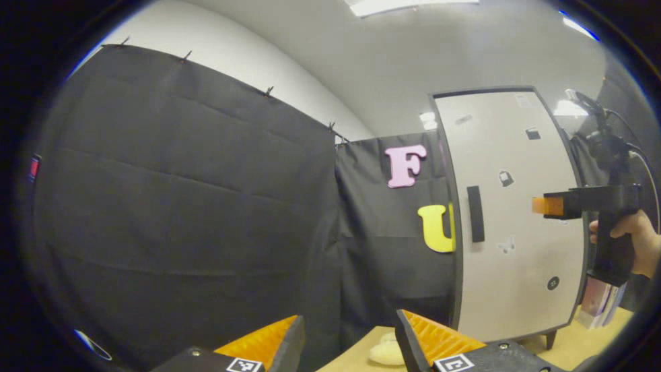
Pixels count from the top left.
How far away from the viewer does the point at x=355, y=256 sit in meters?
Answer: 1.30
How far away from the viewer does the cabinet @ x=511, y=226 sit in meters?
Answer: 0.38
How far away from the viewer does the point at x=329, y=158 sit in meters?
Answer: 1.63
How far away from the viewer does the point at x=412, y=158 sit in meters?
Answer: 1.50
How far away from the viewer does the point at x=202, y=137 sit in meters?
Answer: 0.85
